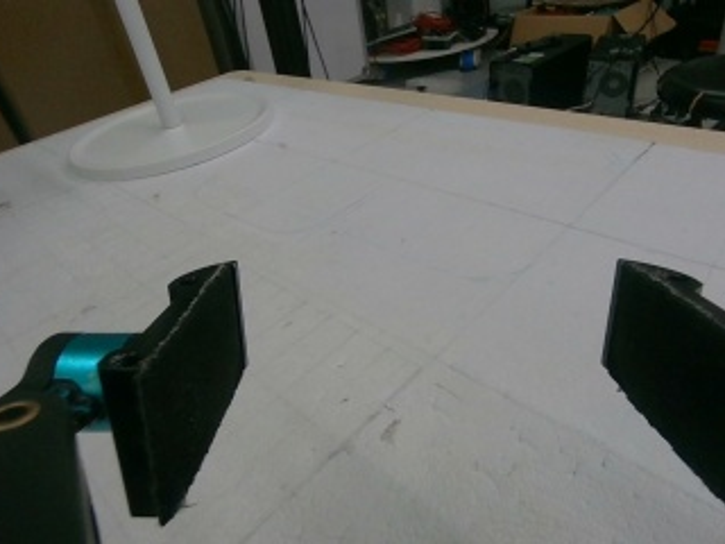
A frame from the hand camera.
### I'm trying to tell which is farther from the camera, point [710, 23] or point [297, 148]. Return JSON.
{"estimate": "point [710, 23]"}

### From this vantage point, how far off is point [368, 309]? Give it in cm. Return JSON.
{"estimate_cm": 24.6}

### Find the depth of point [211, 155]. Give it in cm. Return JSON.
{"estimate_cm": 45.4}

